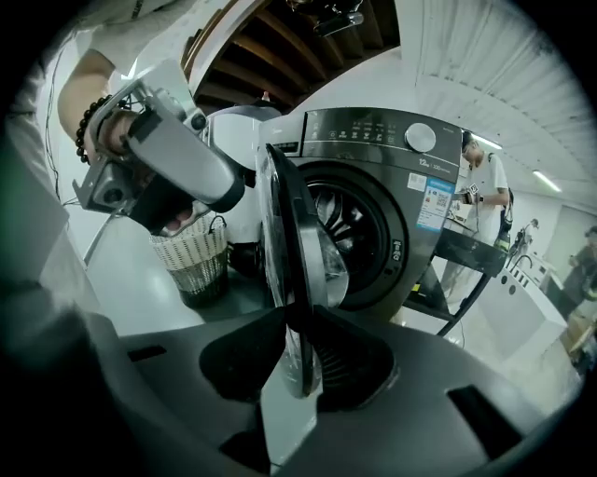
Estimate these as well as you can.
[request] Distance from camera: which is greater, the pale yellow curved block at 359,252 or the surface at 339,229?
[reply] I don't see any pale yellow curved block in this image.
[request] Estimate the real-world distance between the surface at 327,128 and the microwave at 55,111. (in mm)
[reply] No microwave in view, so I can't say.
